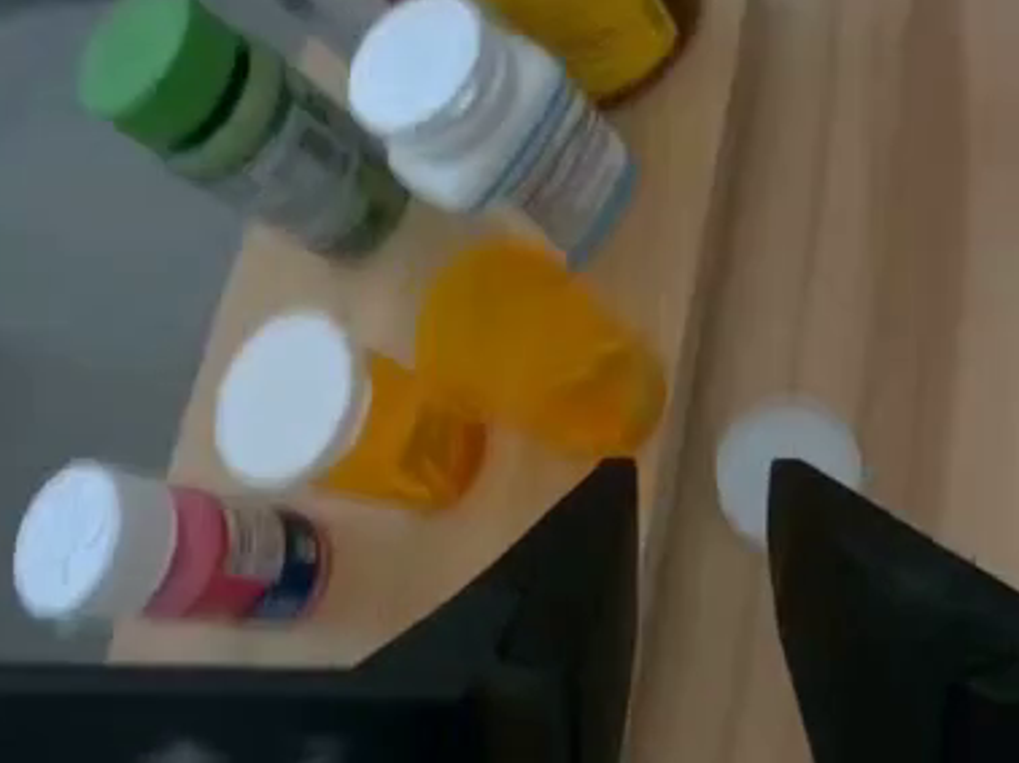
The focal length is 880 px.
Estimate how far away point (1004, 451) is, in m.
0.251
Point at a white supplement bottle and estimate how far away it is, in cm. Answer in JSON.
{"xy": [502, 144], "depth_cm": 22.1}
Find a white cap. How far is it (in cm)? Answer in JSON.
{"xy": [95, 545], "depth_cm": 21.3}
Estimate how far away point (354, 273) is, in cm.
31.3
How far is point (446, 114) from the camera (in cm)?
20.5
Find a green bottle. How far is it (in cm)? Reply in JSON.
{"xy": [190, 87], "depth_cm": 23.9}
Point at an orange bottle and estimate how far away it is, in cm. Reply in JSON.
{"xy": [527, 346], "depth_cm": 20.3}
